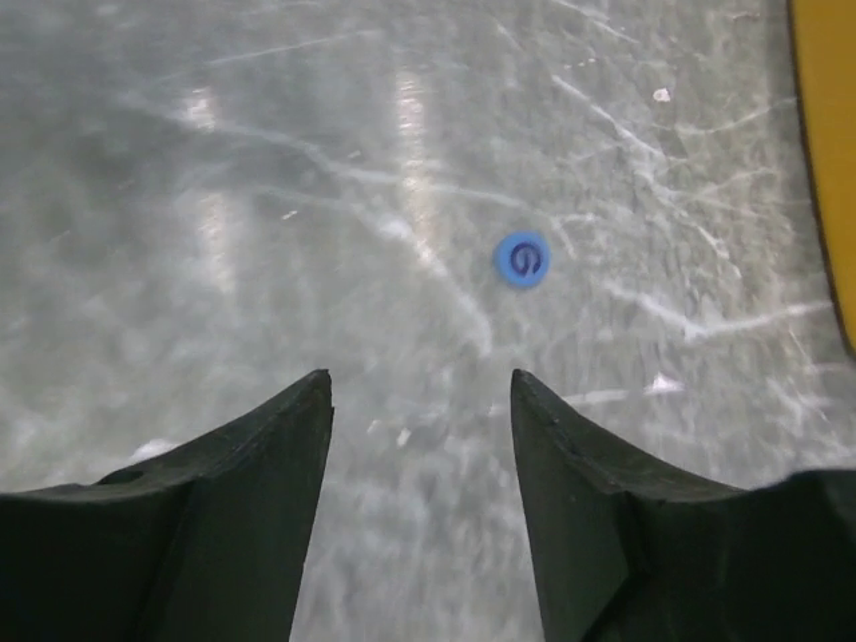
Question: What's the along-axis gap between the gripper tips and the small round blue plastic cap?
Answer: around 14.6 centimeters

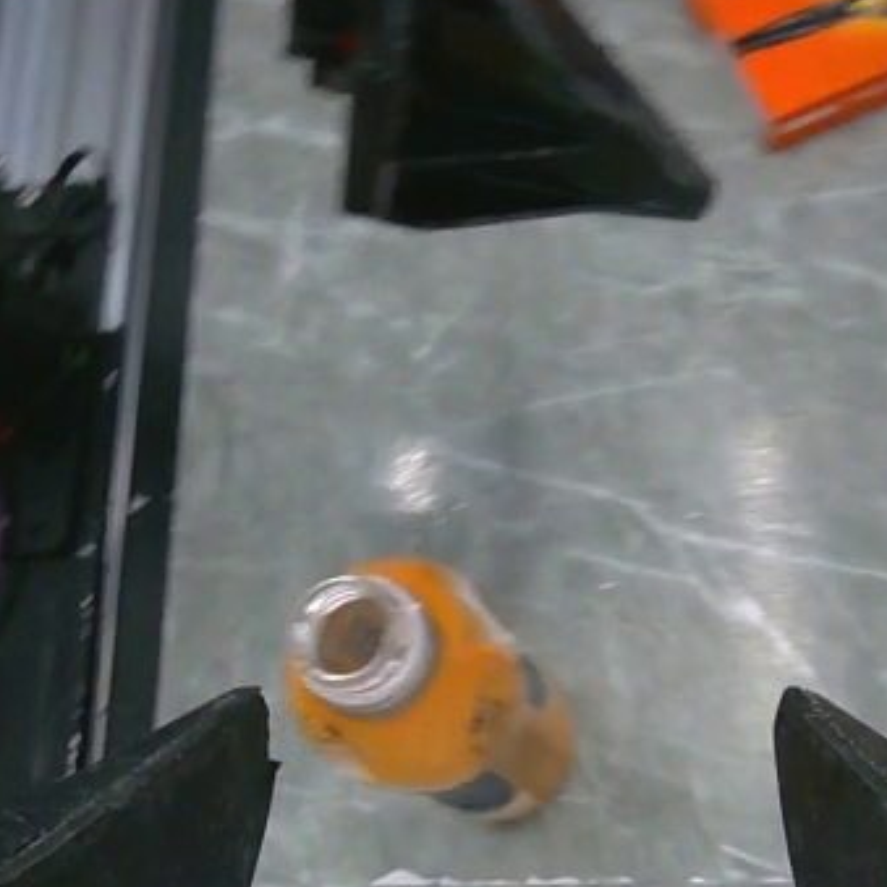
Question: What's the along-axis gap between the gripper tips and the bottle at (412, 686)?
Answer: around 5.9 centimeters

